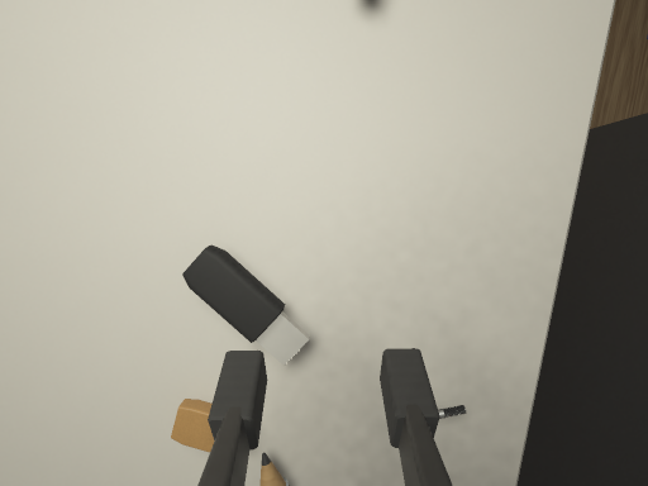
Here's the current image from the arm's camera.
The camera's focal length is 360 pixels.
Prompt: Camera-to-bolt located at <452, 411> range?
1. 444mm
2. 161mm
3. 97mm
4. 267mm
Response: 2.

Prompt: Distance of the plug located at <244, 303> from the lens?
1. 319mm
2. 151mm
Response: 2.

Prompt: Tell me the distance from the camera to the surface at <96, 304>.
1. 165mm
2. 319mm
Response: 1.

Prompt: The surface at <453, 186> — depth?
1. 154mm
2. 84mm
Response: 1.

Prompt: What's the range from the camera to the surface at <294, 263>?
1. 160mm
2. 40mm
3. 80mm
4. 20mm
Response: 1.

